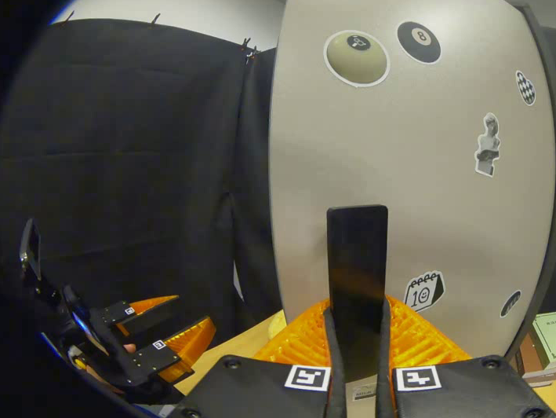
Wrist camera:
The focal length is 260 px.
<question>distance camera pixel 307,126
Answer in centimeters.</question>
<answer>11.4 centimeters</answer>
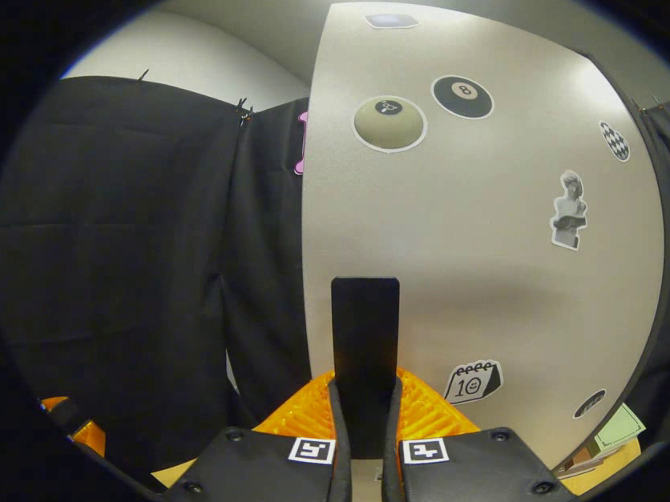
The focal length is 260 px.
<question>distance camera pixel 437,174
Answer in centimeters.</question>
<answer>13.4 centimeters</answer>
